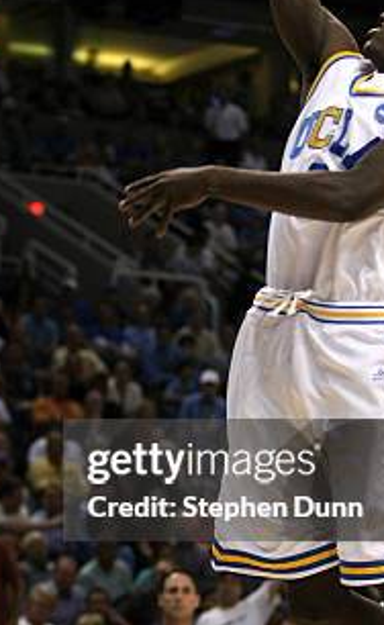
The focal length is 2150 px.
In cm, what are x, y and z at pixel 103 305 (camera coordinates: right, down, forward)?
(-71, -6, 1713)

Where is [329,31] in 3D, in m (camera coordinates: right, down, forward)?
(0.35, -0.72, 5.50)

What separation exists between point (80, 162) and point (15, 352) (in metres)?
7.44

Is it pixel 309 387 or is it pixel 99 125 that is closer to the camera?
pixel 309 387

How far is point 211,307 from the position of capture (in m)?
18.5

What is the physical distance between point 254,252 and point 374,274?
15451 mm

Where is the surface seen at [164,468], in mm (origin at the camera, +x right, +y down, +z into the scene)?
(-74, 418, 5759)

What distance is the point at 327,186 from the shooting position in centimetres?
487

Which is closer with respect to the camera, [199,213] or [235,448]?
[235,448]

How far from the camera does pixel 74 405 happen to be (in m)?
14.3

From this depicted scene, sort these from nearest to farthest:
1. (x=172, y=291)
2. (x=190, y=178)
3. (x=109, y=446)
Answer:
(x=190, y=178), (x=109, y=446), (x=172, y=291)

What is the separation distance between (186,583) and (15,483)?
13.6ft

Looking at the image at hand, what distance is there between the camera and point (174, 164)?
75.5 ft

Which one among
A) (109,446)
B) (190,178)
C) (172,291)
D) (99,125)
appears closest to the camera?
(190,178)

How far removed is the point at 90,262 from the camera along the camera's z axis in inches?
835

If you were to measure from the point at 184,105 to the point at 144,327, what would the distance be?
9.49 meters

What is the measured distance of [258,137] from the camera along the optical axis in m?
24.6

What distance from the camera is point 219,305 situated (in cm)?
1914

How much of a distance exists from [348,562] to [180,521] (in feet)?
2.99

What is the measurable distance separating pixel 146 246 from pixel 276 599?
9087mm

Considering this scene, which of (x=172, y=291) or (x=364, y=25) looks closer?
(x=172, y=291)

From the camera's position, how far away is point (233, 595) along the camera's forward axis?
11648 millimetres

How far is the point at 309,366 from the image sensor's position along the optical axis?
510cm
